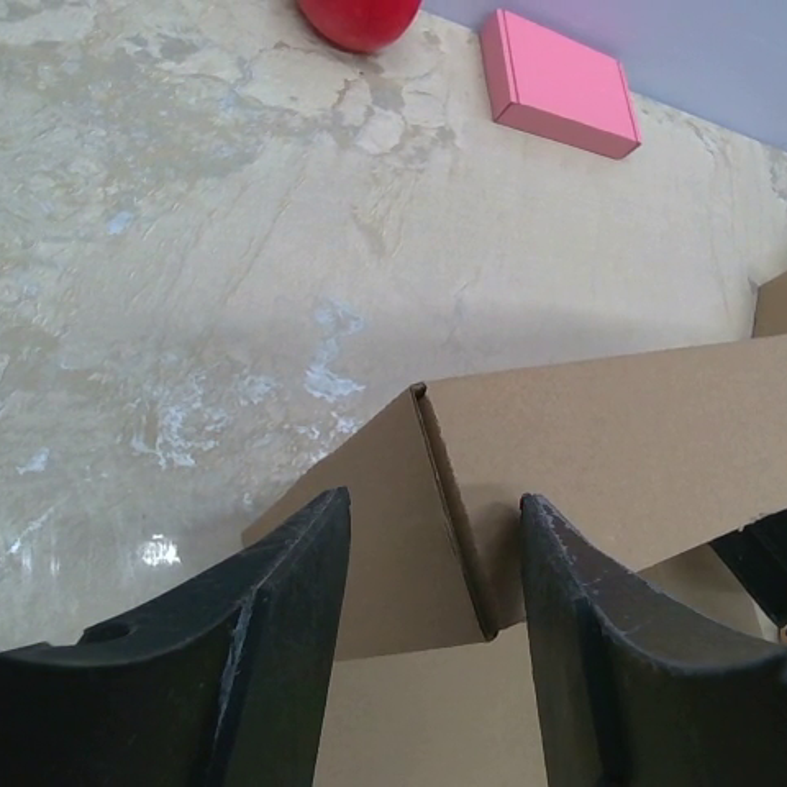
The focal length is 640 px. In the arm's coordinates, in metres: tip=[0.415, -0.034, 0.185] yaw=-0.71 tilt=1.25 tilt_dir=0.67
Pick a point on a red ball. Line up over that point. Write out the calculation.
Red ball: pixel (356, 25)
Where the gripper would land: (431, 504)
Gap right in the image ≈ 0.014 m (measured in the arm's xy plane; from this camera angle, the point appears left of the landing spot)
Gap up in the image ≈ 0.307 m
Image right, in the arm's axes = (cos(yaw), sin(yaw)) = (cos(-0.71), sin(-0.71)) = (0.758, -0.652)
Image up, in the arm's axes = (-sin(yaw), cos(yaw)) = (0.652, 0.758)
Move = gap right × image right + gap up × image up = 0.014 × (0.758, -0.652) + 0.307 × (0.652, 0.758) = (0.211, 0.224) m
Goal = tip + move = (0.415, -0.034) + (0.211, 0.224) = (0.626, 0.190) m
Distance to move = √(0.211² + 0.224²) = 0.308 m
Lined up to begin with (within 0.02 m)? 0.308 ≥ 0.02, so no
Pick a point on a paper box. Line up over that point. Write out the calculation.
Paper box: pixel (553, 89)
Where the gripper would land: (431, 504)
Gap right in the image ≈ 0.169 m
Gap up in the image ≈ 0.347 m
Image right, in the arm's axes = (cos(yaw), sin(yaw)) = (cos(-0.71), sin(-0.71)) = (0.758, -0.652)
Image up, in the arm's axes = (-sin(yaw), cos(yaw)) = (0.652, 0.758)
Move = gap right × image right + gap up × image up = 0.169 × (0.758, -0.652) + 0.347 × (0.652, 0.758) = (0.354, 0.153) m
Goal = tip + move = (0.415, -0.034) + (0.354, 0.153) = (0.769, 0.119) m
Distance to move = √(0.354² + 0.153²) = 0.386 m
Lined up to begin with (within 0.02 m)? 0.386 ≥ 0.02, so no
